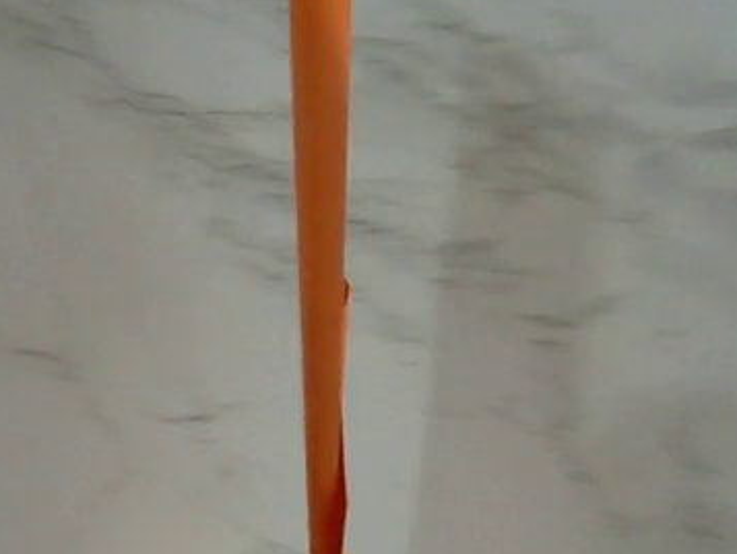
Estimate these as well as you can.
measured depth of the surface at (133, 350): 8.5 in
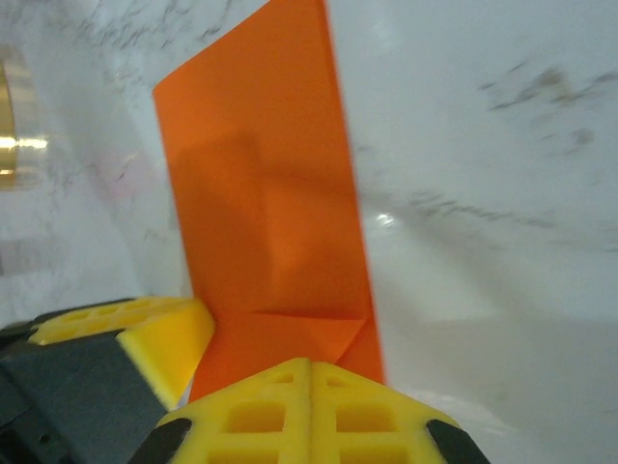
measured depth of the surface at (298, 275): 5.0 in
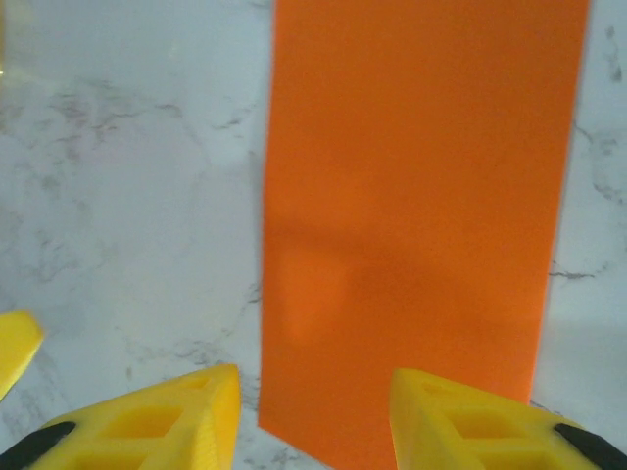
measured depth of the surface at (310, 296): 5.7 in
